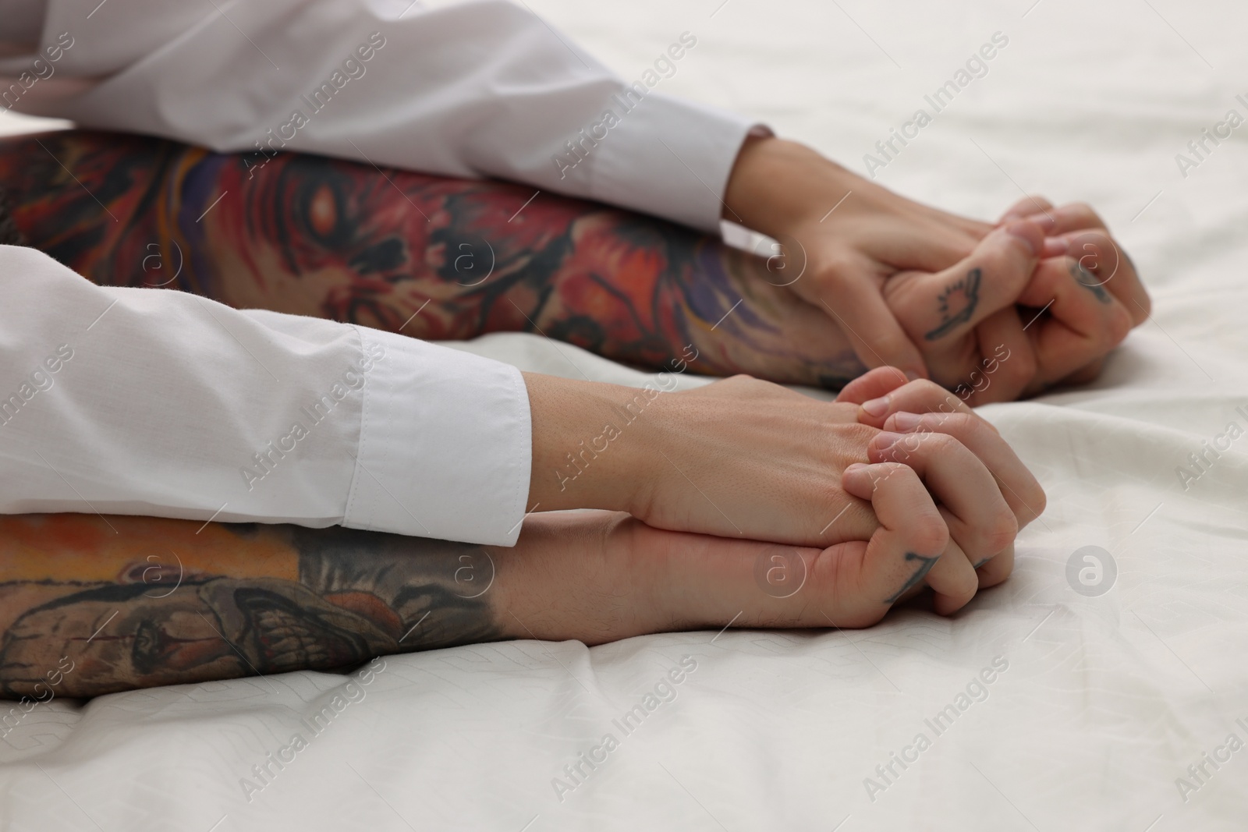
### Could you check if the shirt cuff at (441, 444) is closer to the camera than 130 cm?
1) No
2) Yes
2

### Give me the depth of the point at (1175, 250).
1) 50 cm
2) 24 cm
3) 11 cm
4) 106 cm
4

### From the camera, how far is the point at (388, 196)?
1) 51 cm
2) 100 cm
2

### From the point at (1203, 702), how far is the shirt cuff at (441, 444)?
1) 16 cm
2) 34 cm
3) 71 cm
2

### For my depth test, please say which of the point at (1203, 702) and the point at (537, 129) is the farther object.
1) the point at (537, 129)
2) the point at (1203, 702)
1

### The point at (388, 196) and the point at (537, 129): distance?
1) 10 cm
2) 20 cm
1

